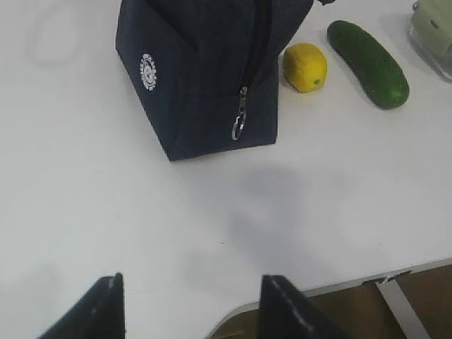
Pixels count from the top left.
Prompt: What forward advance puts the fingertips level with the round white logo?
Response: Around 314 millimetres forward.

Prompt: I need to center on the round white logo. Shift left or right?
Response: It's left for the round white logo.

